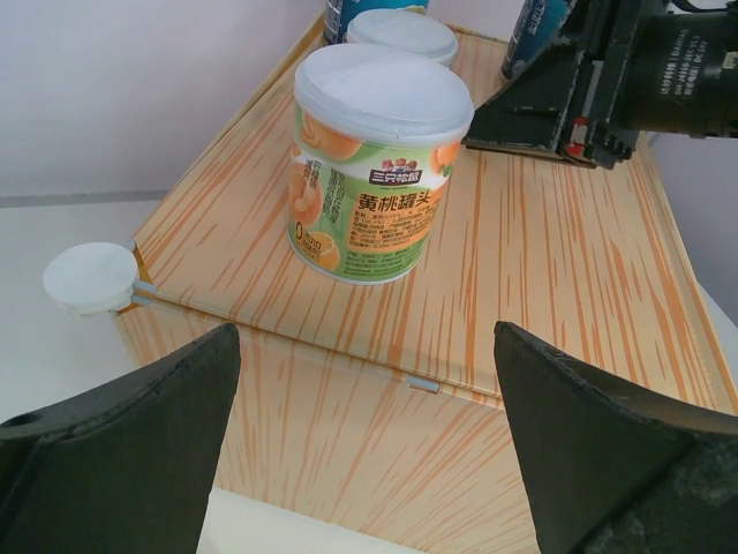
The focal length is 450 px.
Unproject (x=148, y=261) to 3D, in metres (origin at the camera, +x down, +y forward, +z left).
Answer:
(-0.007, 0.204, 0.102)

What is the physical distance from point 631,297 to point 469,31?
1.128 feet

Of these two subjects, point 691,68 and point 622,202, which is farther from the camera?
point 622,202

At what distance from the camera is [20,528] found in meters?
0.060

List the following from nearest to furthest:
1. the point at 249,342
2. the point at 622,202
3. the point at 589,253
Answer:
1. the point at 249,342
2. the point at 589,253
3. the point at 622,202

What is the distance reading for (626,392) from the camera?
0.282 ft

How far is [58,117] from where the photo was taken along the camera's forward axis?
1.784 feet

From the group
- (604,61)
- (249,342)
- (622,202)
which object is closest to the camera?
(249,342)

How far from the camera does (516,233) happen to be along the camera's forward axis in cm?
27.0

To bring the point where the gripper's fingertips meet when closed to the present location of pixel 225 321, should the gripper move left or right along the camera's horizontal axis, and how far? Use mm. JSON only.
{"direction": "left", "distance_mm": 62}

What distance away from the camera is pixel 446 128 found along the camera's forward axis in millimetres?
174

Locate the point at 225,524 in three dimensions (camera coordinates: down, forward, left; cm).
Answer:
(22.8, 41.0, 13.6)

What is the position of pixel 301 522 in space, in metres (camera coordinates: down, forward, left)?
(0.232, 0.423, 0.067)

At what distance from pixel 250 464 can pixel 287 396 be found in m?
0.142

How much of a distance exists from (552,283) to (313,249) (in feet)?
0.436

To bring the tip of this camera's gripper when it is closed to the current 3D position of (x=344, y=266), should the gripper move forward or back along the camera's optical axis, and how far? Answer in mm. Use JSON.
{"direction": "forward", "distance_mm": 65}

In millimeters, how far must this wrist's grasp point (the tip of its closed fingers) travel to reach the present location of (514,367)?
49

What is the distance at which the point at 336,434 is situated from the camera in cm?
26.0

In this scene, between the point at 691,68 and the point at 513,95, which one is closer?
the point at 691,68

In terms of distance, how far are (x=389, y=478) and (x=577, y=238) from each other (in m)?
0.195

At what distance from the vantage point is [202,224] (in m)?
0.226

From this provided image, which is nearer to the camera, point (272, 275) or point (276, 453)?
point (272, 275)

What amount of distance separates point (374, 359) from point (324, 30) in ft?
1.049

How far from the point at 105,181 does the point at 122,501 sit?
0.667 metres

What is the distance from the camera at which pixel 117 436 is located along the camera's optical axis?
7.7 centimetres

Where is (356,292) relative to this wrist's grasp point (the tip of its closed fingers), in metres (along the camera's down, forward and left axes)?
(-0.011, 0.070, 0.005)

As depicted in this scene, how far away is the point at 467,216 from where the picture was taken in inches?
10.77
